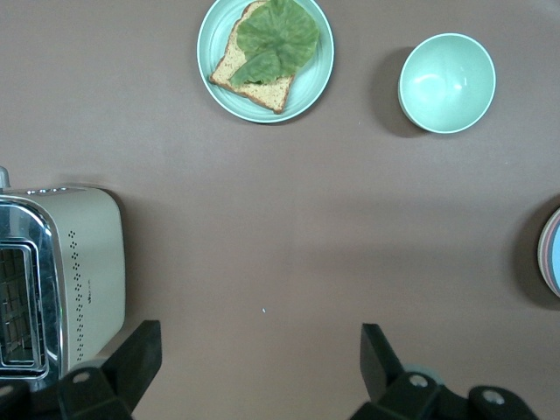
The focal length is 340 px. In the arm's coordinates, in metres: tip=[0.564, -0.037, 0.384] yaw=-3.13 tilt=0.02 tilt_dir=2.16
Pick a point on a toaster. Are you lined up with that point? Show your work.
Toaster: pixel (61, 232)
Spot straight below the gripper: (274, 228)
Gap right in the picture ≈ -0.241 m
Gap up in the picture ≈ 0.022 m
Picture right, in the arm's axes = (cos(yaw), sin(yaw)) = (cos(-3.13), sin(-3.13)) = (-1.000, -0.012)
Picture up, in the arm's axes = (-sin(yaw), cos(yaw)) = (0.012, -1.000)
Move = gap right * picture right + gap up * picture up = -0.241 * (-1.000, -0.012) + 0.022 * (0.012, -1.000) = (0.241, -0.019) m
Target = tip + move = (0.564, -0.037) + (0.241, -0.019) = (0.805, -0.056) m
Distance to move = sqrt(0.241^2 + (-0.019)^2) = 0.242 m
Lined up (within 0.02 m)? 0.242 >= 0.02, so no
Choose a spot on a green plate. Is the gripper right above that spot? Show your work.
Green plate: pixel (310, 82)
Spot straight below the gripper: (274, 228)
Gap right in the picture ≈ 0.057 m
Gap up in the picture ≈ 0.221 m
Picture right, in the arm's axes = (cos(yaw), sin(yaw)) = (cos(-3.13), sin(-3.13)) = (-1.000, -0.012)
Picture up, in the arm's axes = (-sin(yaw), cos(yaw)) = (0.012, -1.000)
Move = gap right * picture right + gap up * picture up = 0.057 * (-1.000, -0.012) + 0.221 * (0.012, -1.000) = (-0.054, -0.222) m
Target = tip + move = (0.564, -0.037) + (-0.054, -0.222) = (0.510, -0.259) m
Distance to move = sqrt((-0.054)^2 + (-0.222)^2) = 0.228 m
Lined up (within 0.02 m)? 0.228 >= 0.02, so no
